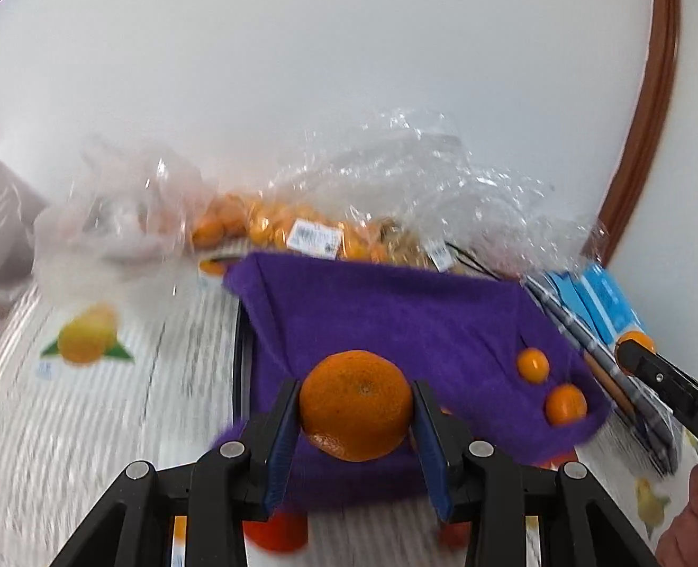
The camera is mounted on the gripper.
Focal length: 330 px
<question>If I'm looking through this camera, how far away is the spot at <374, 227>?
[A] 127.1 cm
[B] 40.0 cm
[C] 71.3 cm
[D] 226.5 cm</question>
<answer>[B] 40.0 cm</answer>
<question>At what distance from the camera does the spot at <97, 371> appear?
[A] 67.2 cm
[B] 130.1 cm
[C] 34.7 cm
[D] 17.9 cm</question>
<answer>[D] 17.9 cm</answer>
<question>Camera distance of the spot at <313, 503>?
[A] 20.6 cm
[B] 14.3 cm</question>
<answer>[B] 14.3 cm</answer>
<question>Which sits further from the lens, the spot at <100, 403> or the spot at <558, 355>?
[A] the spot at <558, 355>
[B] the spot at <100, 403></question>
<answer>[A] the spot at <558, 355></answer>
